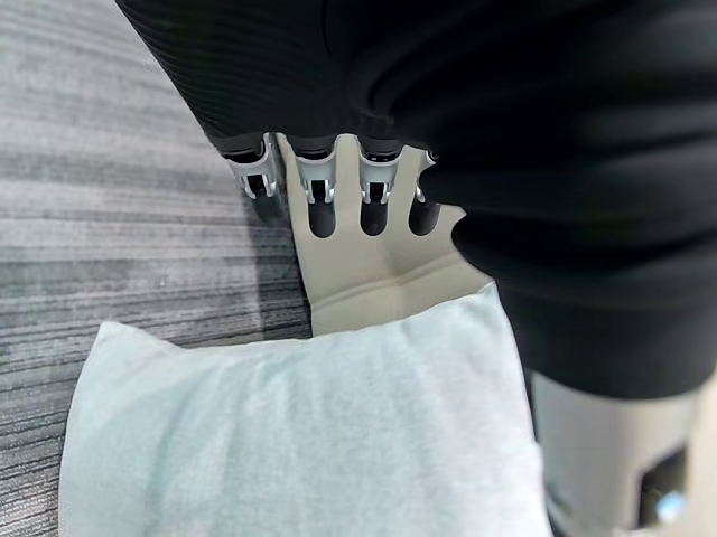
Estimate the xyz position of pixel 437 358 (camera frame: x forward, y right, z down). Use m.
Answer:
(0.173, 0.035, 0.035)

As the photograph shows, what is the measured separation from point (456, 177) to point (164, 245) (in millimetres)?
472

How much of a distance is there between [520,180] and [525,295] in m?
0.02

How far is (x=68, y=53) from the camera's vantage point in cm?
45.4

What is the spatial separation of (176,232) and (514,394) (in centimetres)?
45.7

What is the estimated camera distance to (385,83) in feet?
0.21

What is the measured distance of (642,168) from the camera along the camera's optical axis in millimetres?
45

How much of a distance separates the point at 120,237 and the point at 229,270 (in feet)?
0.42

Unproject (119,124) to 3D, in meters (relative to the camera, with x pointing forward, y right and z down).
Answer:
(0.464, -0.327, -0.218)

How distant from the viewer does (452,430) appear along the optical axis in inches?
5.83

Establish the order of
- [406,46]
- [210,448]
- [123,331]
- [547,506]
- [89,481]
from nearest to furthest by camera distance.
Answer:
[406,46]
[547,506]
[210,448]
[89,481]
[123,331]

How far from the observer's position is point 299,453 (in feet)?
0.54

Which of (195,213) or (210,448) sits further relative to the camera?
(195,213)

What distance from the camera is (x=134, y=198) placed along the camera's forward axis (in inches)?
17.53

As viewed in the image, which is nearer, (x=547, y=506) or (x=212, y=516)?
(x=547, y=506)

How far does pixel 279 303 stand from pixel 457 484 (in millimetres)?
411

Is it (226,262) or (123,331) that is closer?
(123,331)

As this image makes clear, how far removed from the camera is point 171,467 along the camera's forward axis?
0.628ft

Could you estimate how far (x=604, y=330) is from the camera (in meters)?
0.06

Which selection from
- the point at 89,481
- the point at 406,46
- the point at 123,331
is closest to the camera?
the point at 406,46

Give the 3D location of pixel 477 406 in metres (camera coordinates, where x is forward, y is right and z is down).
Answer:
(0.151, 0.048, 0.051)

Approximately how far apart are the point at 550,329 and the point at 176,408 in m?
0.23

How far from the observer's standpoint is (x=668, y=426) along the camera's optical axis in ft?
0.19
